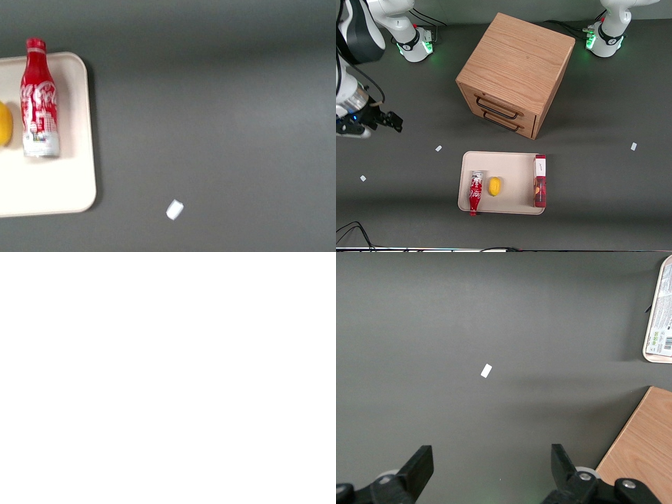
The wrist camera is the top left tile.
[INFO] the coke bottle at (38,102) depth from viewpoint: 465 mm
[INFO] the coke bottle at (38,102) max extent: 190 mm
